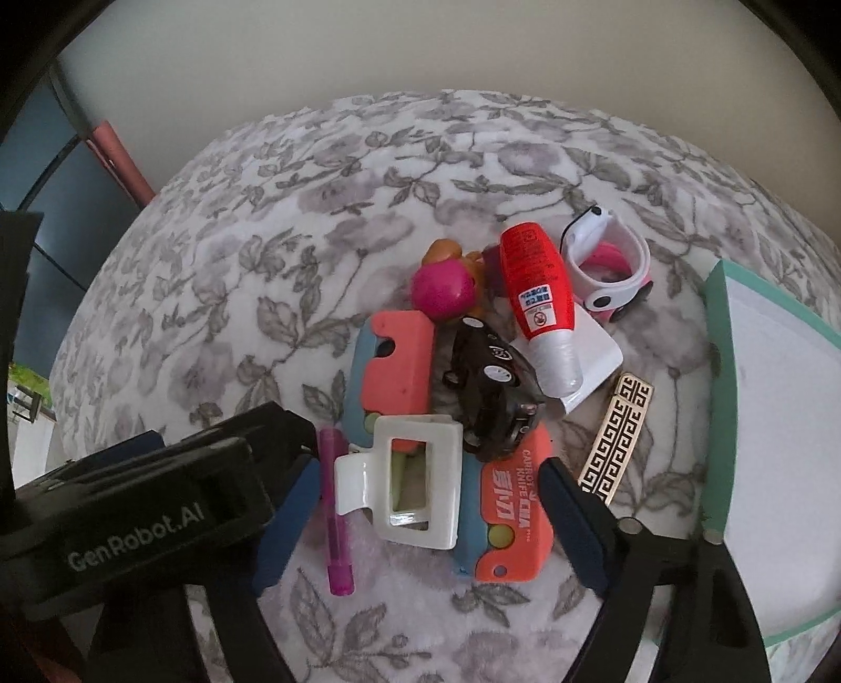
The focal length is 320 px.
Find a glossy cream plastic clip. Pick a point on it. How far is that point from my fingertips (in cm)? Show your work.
Where the fingertips would meet: pixel (429, 459), depth ≈ 12.9 cm
Glossy cream plastic clip: pixel (363, 475), depth ≈ 11.9 cm
Forward = object depth - fingertip depth = 11.9 - 12.9 = -1.0 cm
Right of the fingertips ≈ -2.5 cm
Down from the fingertips ≈ 0.4 cm
Total distance = sqrt(forward^2 + right^2 + down^2) = sqrt((-1.0)^2 + (-2.5)^2 + 0.4^2) = 2.7 cm
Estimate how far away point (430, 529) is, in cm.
11.3
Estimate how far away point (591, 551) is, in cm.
6.5
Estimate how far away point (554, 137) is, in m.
0.24
